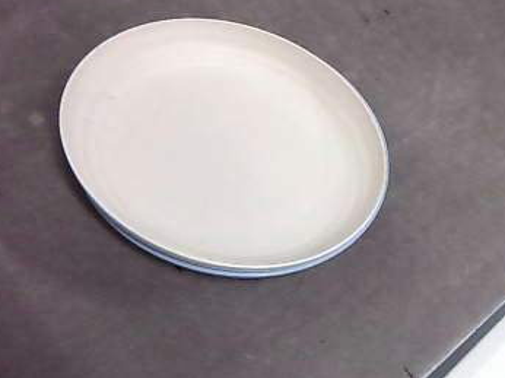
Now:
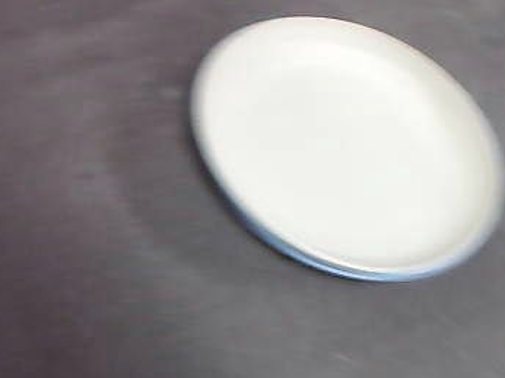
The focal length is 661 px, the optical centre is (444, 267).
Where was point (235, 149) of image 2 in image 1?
[110, 167]
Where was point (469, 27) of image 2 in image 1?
[338, 6]
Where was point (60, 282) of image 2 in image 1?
out of view
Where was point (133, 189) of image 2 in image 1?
[8, 224]
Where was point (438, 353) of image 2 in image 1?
[349, 335]
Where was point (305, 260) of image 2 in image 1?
[199, 267]
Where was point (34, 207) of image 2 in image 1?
out of view
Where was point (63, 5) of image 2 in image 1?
out of view
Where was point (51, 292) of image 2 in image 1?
out of view
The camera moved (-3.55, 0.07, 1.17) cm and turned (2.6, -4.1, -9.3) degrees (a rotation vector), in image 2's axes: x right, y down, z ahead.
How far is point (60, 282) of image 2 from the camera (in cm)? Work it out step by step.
In image 1: out of view, so can't triangulate
Depth by eye: about 36.5 cm
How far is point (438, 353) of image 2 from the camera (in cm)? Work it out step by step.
In image 1: (349, 335)
Lens distortion: small
Corrected for the turn = (349, 335) rotated by (-2.6, 4.1, 9.3) degrees = (384, 352)
Shift in x = 384 - 438 = -54 px
Pixels from centre = 384 - 444 = -60 px
Depth = (focal length * move right - pixels from centre * move ahead) / shift = (661 * (-3.55) - (-60) * 1.17) / (-54) = (-2346.55 - (-70.2)) / (-54) = -2276.35 / (-54) = 42.2 cm
